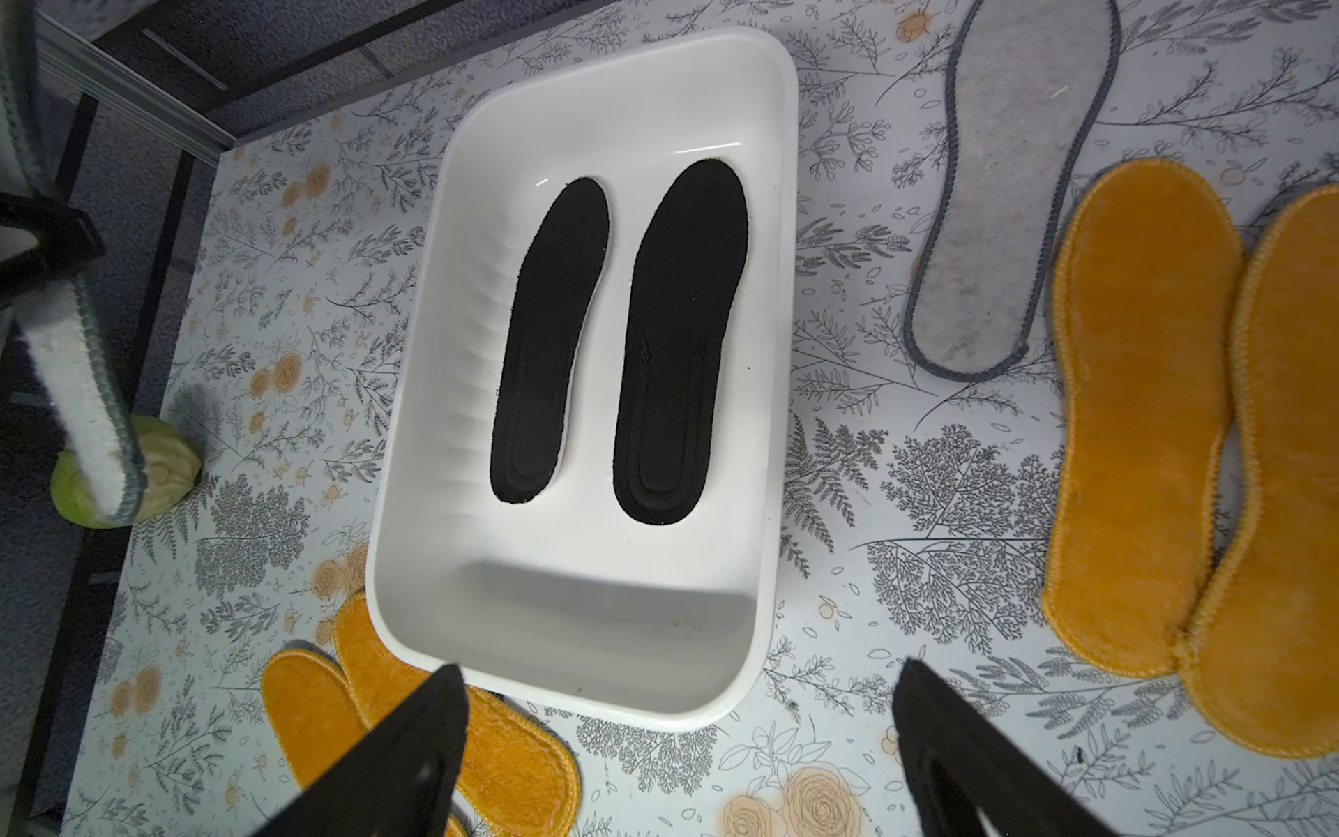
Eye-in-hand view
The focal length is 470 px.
Question: How long is the white storage box at pixel (588, 612), measured along its longest visible side, in inches? A rough figure will do.
Answer: 14 inches.

Question: how long is the thing, the black insole at pixel (565, 257)
I need it in inches. A rough figure will do.
Answer: 9 inches.

Question: Of the black insole at pixel (565, 257) and the adjacent orange insole at pixel (1151, 257), which is a longer way from the camera?
Answer: The black insole.

